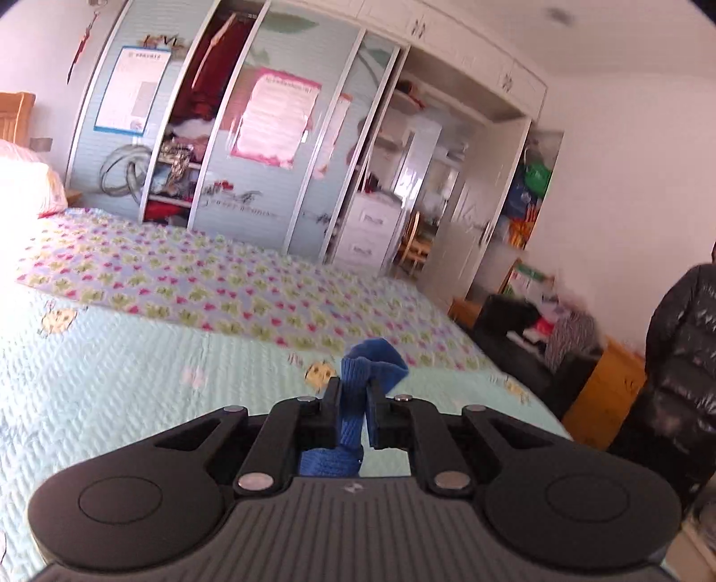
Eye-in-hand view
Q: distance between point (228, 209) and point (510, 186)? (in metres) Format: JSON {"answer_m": 2.088}
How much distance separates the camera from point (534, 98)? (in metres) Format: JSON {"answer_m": 2.086}
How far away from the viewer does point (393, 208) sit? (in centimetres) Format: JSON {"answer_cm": 226.2}
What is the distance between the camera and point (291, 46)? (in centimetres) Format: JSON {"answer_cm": 163.8}
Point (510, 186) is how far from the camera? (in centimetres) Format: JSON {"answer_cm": 228.6}
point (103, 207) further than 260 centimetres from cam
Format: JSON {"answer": false}
